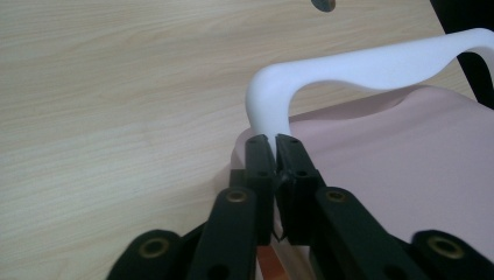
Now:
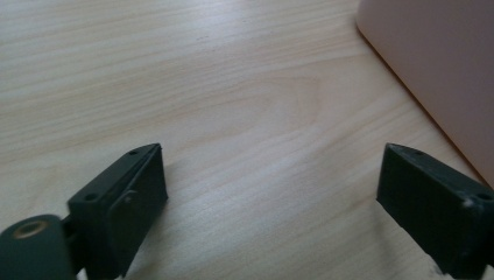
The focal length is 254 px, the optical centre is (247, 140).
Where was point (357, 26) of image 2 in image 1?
[216, 180]
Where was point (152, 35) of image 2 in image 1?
[108, 186]
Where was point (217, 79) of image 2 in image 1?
[137, 214]
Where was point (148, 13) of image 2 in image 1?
[106, 171]
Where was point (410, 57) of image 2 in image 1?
hidden
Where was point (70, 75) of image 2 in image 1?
[68, 211]
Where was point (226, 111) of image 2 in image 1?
[139, 231]
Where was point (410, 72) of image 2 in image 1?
hidden
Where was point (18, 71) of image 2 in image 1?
[42, 210]
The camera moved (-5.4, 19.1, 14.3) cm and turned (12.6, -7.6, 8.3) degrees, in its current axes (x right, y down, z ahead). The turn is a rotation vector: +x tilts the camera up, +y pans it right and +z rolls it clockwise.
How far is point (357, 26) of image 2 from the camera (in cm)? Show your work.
Match in image 1: (216, 180)
Lens distortion: small
Without the rotation = (216, 180) rotated by (-12.6, 7.6, -8.3) degrees = (260, 242)
Shift in y = 242 - 26 = 216 px
Pixels from centre = 242 - 140 = 102 px
Depth = (focal length * move down - pixels from centre * move ahead) / shift = (254 * 19.1 - 102 * 14.3) / 216 = (4851.4 - 1458.6) / 216 = 3392.8 / 216 = 15.7 cm
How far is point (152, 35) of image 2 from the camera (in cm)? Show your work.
Match in image 1: (108, 186)
Lens distortion: small
Without the rotation = (108, 186) rotated by (-12.6, 7.6, -8.3) degrees = (153, 260)
Shift in y = 260 - 35 = 225 px
Pixels from centre = 260 - 140 = 120 px
Depth = (focal length * move down - pixels from centre * move ahead) / shift = (254 * 19.1 - 120 * 14.3) / 225 = (4851.4 - 1716) / 225 = 3135.4 / 225 = 13.9 cm
